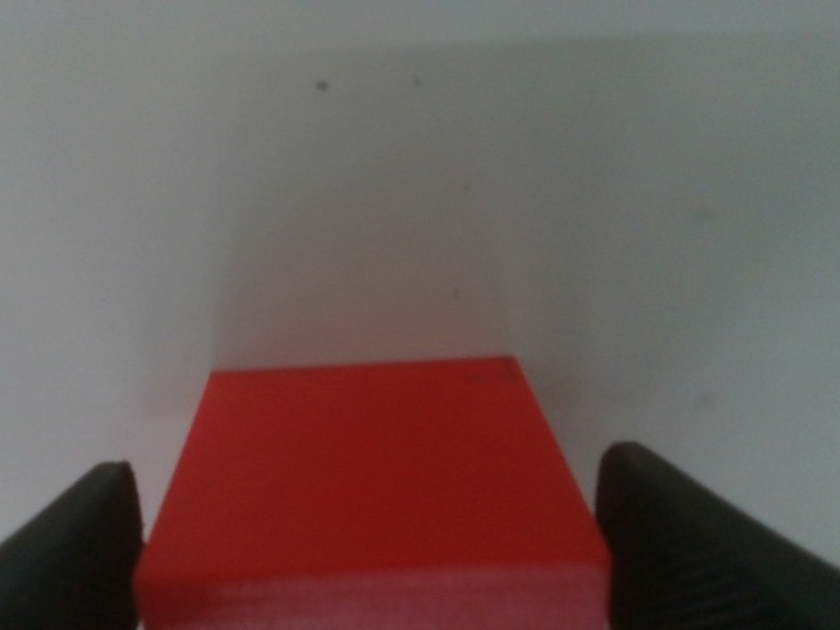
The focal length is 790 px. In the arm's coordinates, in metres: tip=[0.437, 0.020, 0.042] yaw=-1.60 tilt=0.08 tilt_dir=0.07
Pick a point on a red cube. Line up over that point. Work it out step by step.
Red cube: pixel (375, 482)
Spot straight below the gripper: (381, 509)
Gap right in the image ≈ -0.001 m
Gap up in the image ≈ 0.009 m
Image right, in the arm's axes = (cos(yaw), sin(yaw)) = (cos(-1.60), sin(-1.60)) = (-0.029, -1.000)
Image up, in the arm's axes = (-sin(yaw), cos(yaw)) = (1.000, -0.029)
Move = gap right × image right + gap up × image up = -0.001 × (-0.029, -1.000) + 0.009 × (1.000, -0.029) = (0.009, 0.001) m
Goal = tip + move = (0.437, 0.020) + (0.009, 0.001) = (0.446, 0.021) m
Distance to move = √(0.009² + 0.001²) = 0.009 m
Already lined up (within 0.02 m)? 0.009 < 0.02, so yes
